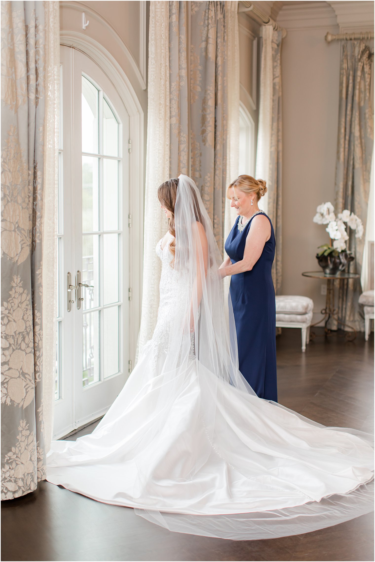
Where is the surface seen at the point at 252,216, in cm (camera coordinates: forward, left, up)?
(330, -44, 44)

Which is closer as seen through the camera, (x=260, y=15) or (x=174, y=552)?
(x=174, y=552)

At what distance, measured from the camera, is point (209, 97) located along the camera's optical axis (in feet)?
13.8

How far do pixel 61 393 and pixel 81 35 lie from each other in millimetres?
2330

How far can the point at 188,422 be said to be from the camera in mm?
2551

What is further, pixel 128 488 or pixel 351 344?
pixel 351 344

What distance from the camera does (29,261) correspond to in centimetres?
240

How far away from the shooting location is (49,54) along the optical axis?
2.43 metres

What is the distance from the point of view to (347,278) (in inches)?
241

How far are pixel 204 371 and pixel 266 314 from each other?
72 cm

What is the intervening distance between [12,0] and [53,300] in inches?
57.9

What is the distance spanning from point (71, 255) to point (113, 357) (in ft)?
3.22

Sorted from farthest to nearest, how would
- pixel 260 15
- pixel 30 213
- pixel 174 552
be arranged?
pixel 260 15, pixel 30 213, pixel 174 552

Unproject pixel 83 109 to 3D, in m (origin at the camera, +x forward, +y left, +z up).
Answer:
(3.34, 0.72, 1.18)

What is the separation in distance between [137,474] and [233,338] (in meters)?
0.96

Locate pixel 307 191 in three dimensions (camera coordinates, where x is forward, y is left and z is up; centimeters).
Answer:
(687, -170, 128)

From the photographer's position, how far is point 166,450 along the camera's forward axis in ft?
8.07

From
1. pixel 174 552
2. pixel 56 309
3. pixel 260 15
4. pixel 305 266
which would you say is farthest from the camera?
pixel 305 266

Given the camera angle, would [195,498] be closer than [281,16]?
Yes

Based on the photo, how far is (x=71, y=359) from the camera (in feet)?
10.9

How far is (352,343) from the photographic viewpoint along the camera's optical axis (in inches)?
238

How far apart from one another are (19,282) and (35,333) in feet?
0.95

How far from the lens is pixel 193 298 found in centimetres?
273
